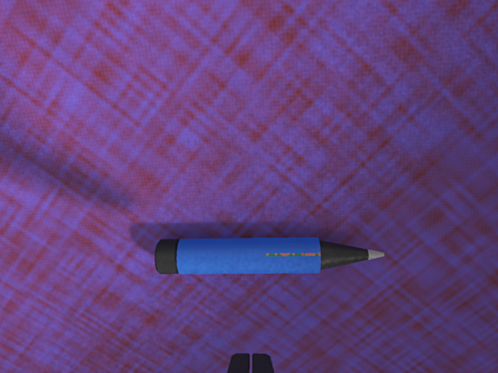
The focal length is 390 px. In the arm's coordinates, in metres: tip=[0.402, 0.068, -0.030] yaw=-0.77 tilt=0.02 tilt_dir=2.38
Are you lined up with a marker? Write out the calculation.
Marker: at (254, 256)
Spot straight below the gripper: (254, 260)
Gap right in the picture ~ 0.001 m
Gap up in the picture ~ 0.011 m
Picture right, in the arm's axes = (cos(yaw), sin(yaw)) = (cos(-0.77), sin(-0.77)) = (0.718, -0.696)
Picture up, in the arm's axes = (-sin(yaw), cos(yaw)) = (0.696, 0.718)
Move = gap right * picture right + gap up * picture up = 0.001 * (0.718, -0.696) + 0.011 * (0.696, 0.718) = (0.008, 0.007) m
Target = tip + move = (0.402, 0.068) + (0.008, 0.007) = (0.410, 0.075) m
Length of the move = sqrt(0.008**2 + 0.007**2) = 0.011 m
Lined up (within 0.02 m)? 0.011 < 0.02, so yes
